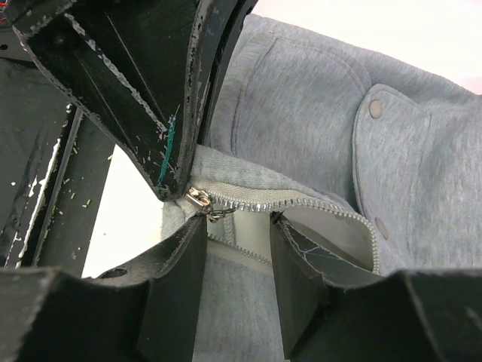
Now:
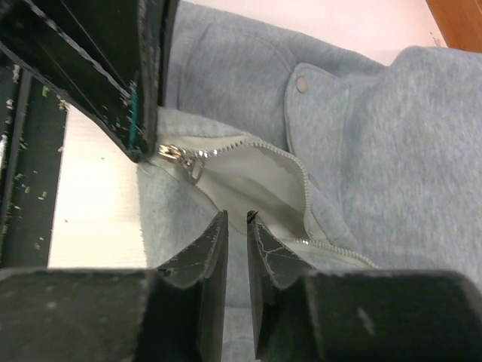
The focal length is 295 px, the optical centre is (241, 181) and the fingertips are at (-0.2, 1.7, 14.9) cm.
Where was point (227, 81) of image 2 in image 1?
[291, 100]
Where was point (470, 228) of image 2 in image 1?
out of view
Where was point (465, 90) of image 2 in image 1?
out of view
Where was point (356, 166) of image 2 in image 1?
[435, 210]
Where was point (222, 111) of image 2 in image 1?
[282, 135]
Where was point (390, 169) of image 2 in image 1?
[480, 220]
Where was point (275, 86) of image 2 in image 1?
[344, 109]
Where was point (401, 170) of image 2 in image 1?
out of view
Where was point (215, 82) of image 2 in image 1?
[277, 102]
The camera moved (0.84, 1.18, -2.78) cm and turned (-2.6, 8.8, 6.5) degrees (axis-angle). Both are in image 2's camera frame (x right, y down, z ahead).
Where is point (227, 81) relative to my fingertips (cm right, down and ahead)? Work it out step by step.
In image 1: (291, 100)
Lens distortion: small
With the camera's turn undone = (291, 100) rotated by (2.6, -8.8, -6.5) degrees = (235, 84)
Shift in x = 235 − 227 = 8 px, too small to triangulate
Depth by eye ≈ 25.0 cm
Right of the camera = (x − centre x) × depth ÷ focal length = (227 − 241) × 25.0 ÷ 295 = -1.2 cm
Down from the camera = (y − centre y) × depth ÷ focal length = (81 − 181) × 25.0 ÷ 295 = -8.5 cm
From the fingertips = (right, down, depth) − fingertips = (-1.2, -8.5, 25.0) − (-0.2, 1.7, 14.9) = (-1.0, -10.2, 10.1) cm
Between the fingers? no
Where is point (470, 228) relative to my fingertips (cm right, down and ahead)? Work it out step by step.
In image 1: out of view, so can't triangulate
Depth by eye ≈ 23.0 cm
Right of the camera ≈ 18.1 cm
Down from the camera ≈ 3.7 cm
From the fingertips = (right, down, depth) − fingertips = (18.1, 3.7, 23.0) − (-0.2, 1.7, 14.9) = (18.3, 2.0, 8.1) cm
Between the fingers? no
